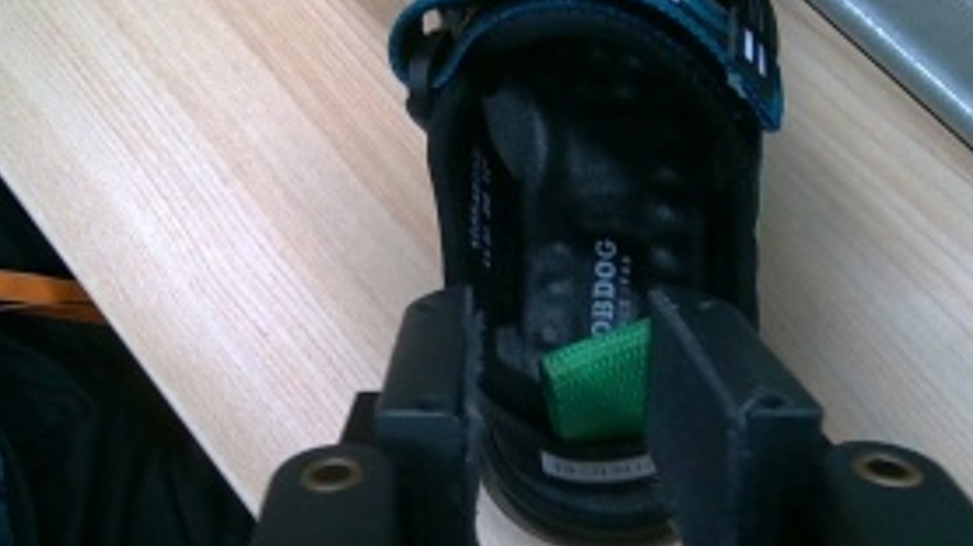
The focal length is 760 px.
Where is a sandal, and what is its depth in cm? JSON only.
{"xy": [586, 71], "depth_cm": 19.5}
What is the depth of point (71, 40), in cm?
23.6
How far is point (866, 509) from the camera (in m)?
0.06
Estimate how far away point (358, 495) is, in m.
0.07
